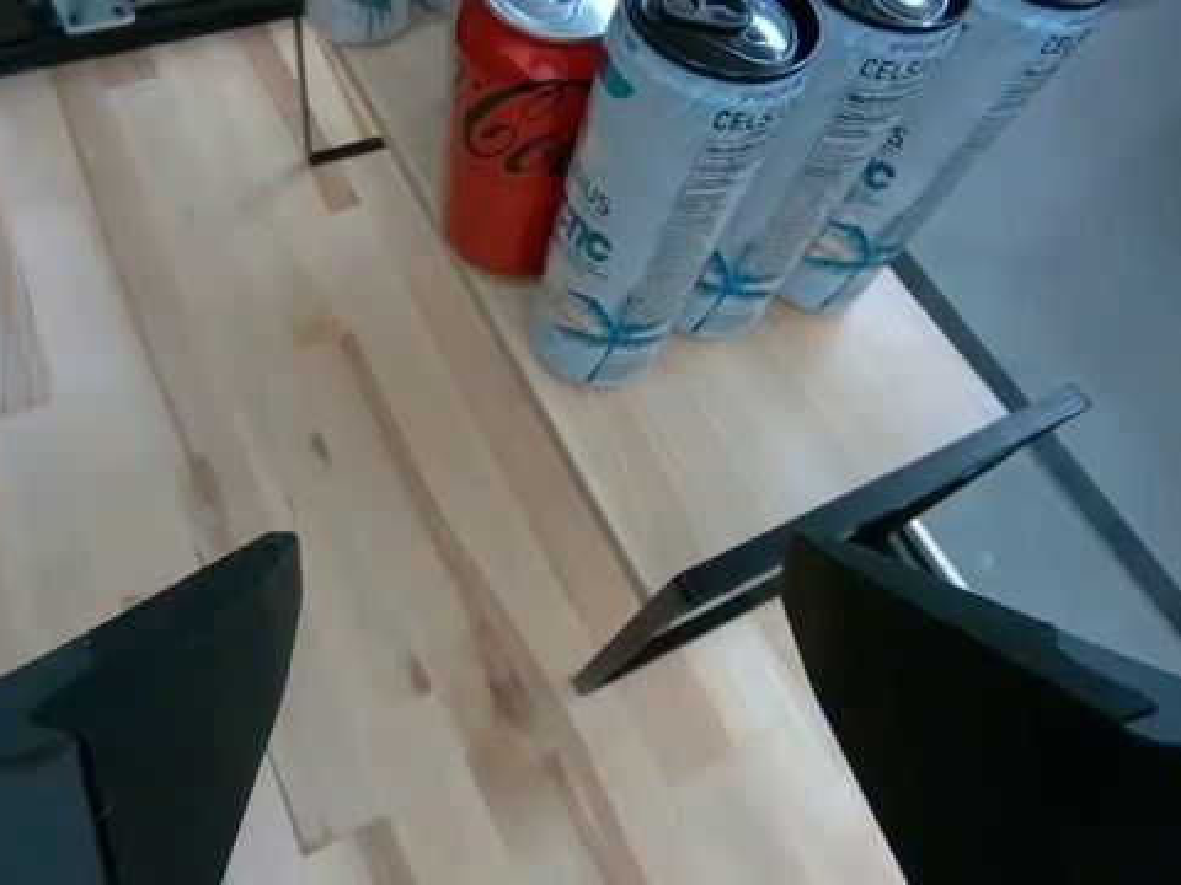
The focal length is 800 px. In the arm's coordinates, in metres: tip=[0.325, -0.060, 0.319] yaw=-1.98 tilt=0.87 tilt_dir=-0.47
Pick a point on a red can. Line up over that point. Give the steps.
Red can: at (530, 50)
Spot straight below the gripper: (461, 800)
Offset right in the image: about 0.008 m
Offset up in the image: about 0.196 m
Image right, in the arm's axes = (cos(yaw), sin(yaw)) = (cos(-1.98), sin(-1.98)) = (-0.398, -0.917)
Image up, in the arm's axes = (-sin(yaw), cos(yaw)) = (0.917, -0.398)
Move = offset right * image right + offset up * image up = 0.008 * (-0.398, -0.917) + 0.196 * (0.917, -0.398) = (0.177, -0.085) m
Target = tip + move = (0.325, -0.060) + (0.177, -0.085) = (0.502, -0.145) m
Distance to move = sqrt(0.177^2 + (-0.085)^2) = 0.196 m
Lined up already (within 0.02 m)? 0.196 >= 0.02, so no
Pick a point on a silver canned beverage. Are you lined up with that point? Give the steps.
Silver canned beverage: at (704, 57)
Spot straight below the gripper: (461, 800)
Offset right in the image: about 0.048 m
Offset up in the image: about 0.148 m
Image right, in the arm's axes = (cos(yaw), sin(yaw)) = (cos(-1.98), sin(-1.98)) = (-0.398, -0.917)
Image up, in the arm's axes = (-sin(yaw), cos(yaw)) = (0.917, -0.398)
Move = offset right * image right + offset up * image up = 0.048 * (-0.398, -0.917) + 0.148 * (0.917, -0.398) = (0.117, -0.103) m
Target = tip + move = (0.325, -0.060) + (0.117, -0.103) = (0.442, -0.163) m
Distance to move = sqrt(0.117^2 + (-0.103)^2) = 0.156 m
Lined up (within 0.02 m)? 0.156 >= 0.02, so no
